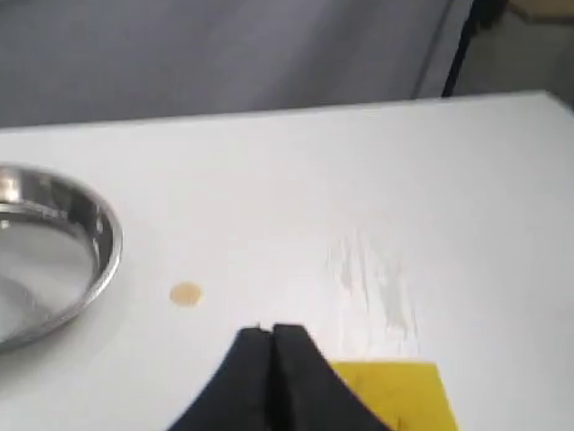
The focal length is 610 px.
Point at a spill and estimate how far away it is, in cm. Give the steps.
Position in the image: (186, 292)
Edges: (170, 294), (202, 294)
Apparent span = 202 - 170 = 32 px
Actual span ~ 2.8 cm
Depth = focal length * actual span / apparent span = 610 * 2.8 / 32 = 53.4 cm
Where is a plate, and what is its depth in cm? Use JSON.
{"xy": [102, 229], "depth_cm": 55.7}
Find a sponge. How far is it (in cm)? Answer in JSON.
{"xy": [423, 409], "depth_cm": 40.8}
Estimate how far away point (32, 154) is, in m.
0.668
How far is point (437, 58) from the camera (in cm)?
138.8
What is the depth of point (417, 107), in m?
0.867
